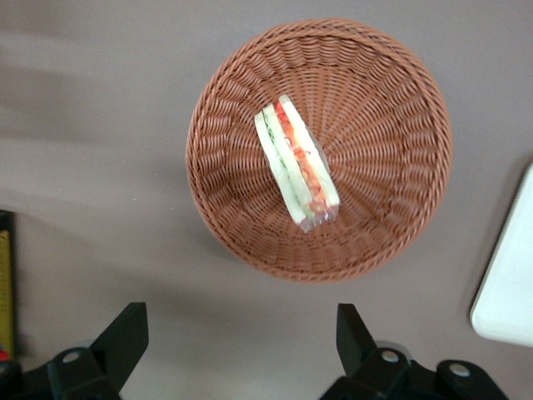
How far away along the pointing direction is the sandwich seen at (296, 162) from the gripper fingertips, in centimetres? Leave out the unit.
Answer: 16.9
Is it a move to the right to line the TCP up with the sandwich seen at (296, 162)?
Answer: yes
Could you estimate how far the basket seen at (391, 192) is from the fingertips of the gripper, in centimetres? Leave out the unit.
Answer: 30.3
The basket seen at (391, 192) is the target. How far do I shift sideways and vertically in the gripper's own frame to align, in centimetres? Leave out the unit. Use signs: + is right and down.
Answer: 16.9, -2.7
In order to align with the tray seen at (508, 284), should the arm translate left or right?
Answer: right
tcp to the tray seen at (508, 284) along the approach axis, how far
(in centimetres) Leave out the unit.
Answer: 26.3
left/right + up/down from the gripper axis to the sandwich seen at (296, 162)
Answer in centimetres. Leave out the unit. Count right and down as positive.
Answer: 4.0, -6.6
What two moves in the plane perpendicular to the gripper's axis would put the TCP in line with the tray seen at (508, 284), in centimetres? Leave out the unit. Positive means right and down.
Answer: 34.3, 10.3
